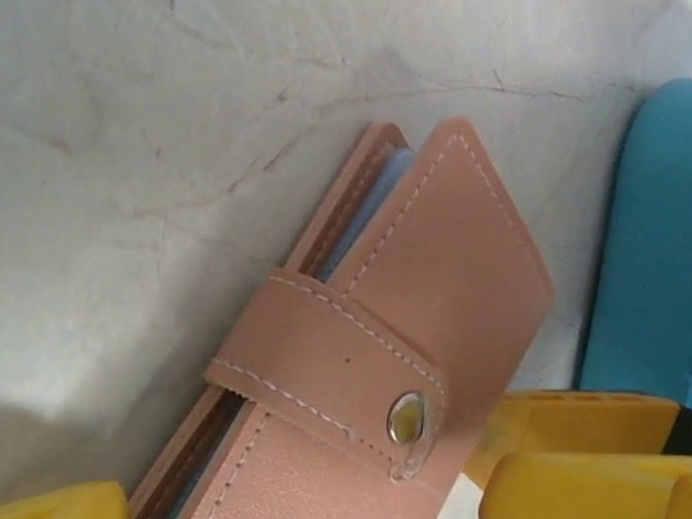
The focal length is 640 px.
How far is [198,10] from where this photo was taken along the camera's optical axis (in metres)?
0.099

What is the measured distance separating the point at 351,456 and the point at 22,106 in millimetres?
73

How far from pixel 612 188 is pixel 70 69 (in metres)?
0.209

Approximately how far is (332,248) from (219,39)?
0.138ft

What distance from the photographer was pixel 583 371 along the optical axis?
0.816 feet

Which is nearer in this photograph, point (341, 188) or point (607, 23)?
point (341, 188)

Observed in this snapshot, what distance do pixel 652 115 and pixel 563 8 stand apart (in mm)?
70

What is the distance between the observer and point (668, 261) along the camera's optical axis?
22.0cm

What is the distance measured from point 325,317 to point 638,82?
0.635ft

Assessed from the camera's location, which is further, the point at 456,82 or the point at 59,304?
the point at 456,82

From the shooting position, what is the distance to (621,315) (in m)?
0.234

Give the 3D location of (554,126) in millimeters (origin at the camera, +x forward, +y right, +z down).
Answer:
(193, 64, -41)

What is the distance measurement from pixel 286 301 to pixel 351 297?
1.2cm

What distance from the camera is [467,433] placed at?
144mm

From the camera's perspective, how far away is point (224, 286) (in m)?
0.113

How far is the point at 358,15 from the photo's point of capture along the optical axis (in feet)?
0.404

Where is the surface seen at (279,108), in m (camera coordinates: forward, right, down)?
(0.114, -0.011, -0.026)

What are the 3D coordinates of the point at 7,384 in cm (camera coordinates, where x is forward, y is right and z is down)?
(8.9, -4.6, 1.7)

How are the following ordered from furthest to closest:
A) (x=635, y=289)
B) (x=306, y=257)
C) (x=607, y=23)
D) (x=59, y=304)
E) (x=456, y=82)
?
(x=635, y=289)
(x=607, y=23)
(x=456, y=82)
(x=306, y=257)
(x=59, y=304)

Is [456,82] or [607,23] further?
[607,23]

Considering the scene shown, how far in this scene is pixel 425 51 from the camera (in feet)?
0.460

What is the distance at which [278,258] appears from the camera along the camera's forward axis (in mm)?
121

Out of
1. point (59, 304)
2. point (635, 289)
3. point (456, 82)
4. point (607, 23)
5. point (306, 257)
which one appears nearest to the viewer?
point (59, 304)
